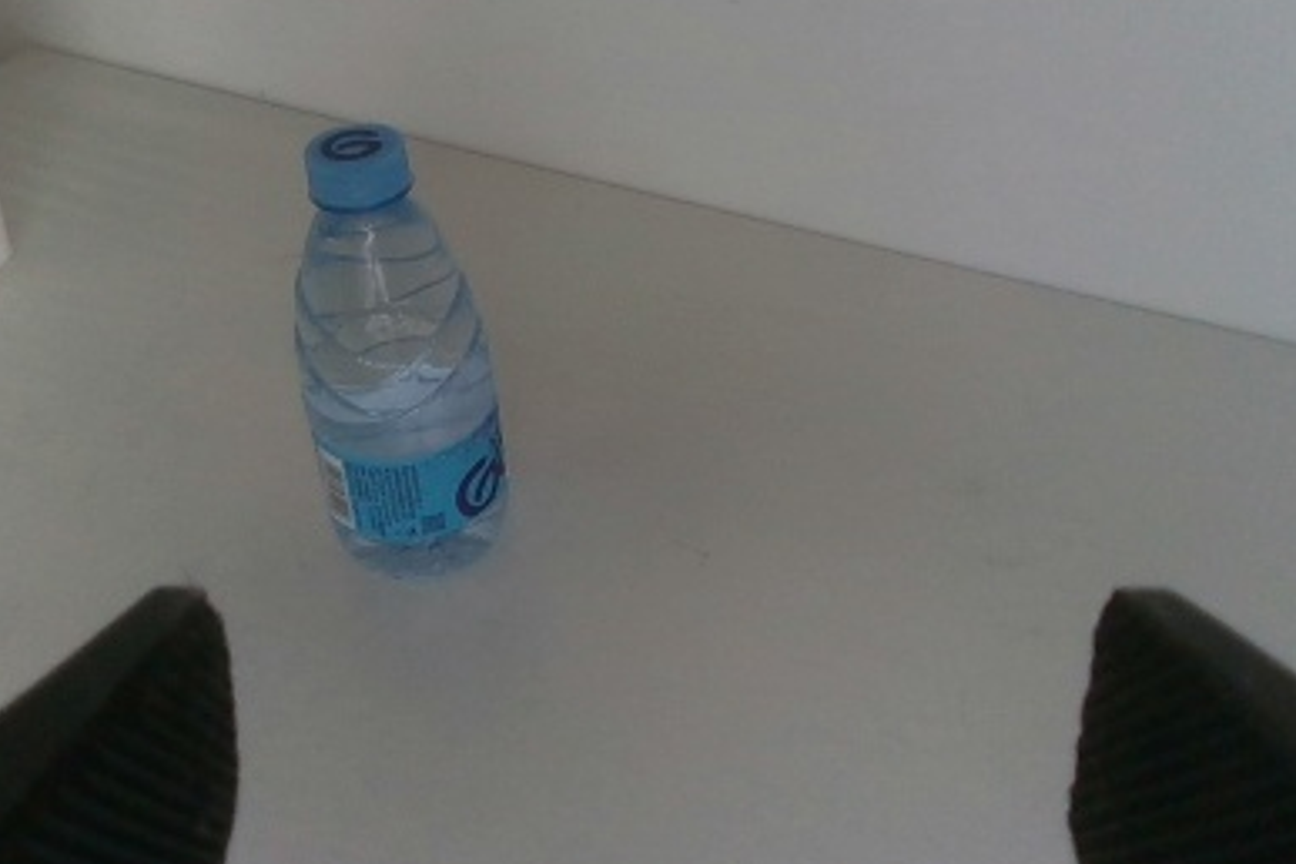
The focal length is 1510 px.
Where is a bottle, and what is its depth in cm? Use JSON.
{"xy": [390, 323], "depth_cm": 47.7}
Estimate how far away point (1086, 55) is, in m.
0.591
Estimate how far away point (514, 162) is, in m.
0.785
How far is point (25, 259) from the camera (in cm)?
73.9
